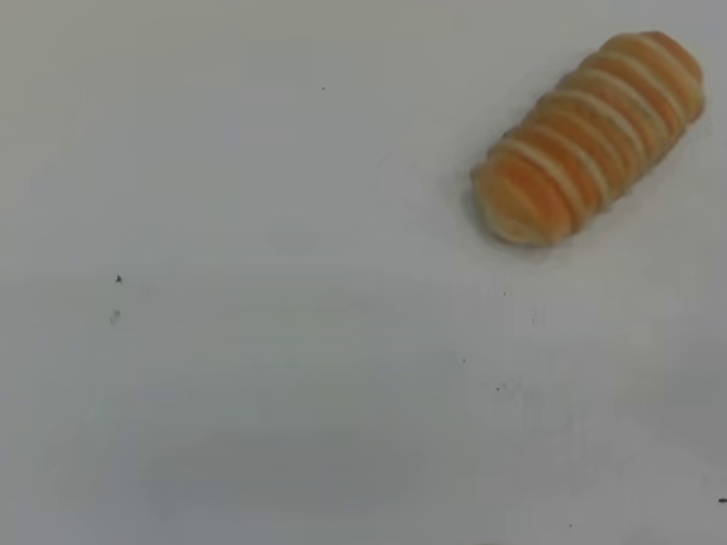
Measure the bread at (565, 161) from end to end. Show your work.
Actual size ≈ 14.2 cm
Opposite edges: (491, 230), (685, 50)
Size in pixels = sqrt((685 - 491)^2 + (230 - 50)^2) = 265 px
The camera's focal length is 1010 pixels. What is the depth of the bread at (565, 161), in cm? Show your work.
Distance = focal length * actual size / size in pixels = 1010 * 14.2 / 265 = 54.1 cm
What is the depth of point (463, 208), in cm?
52.2
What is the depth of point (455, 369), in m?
0.479
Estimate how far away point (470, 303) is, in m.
0.496
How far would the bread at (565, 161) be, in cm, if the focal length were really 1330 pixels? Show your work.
Distance = focal length * actual size / size in pixels = 1330 * 14.2 / 265 = 71.3 cm
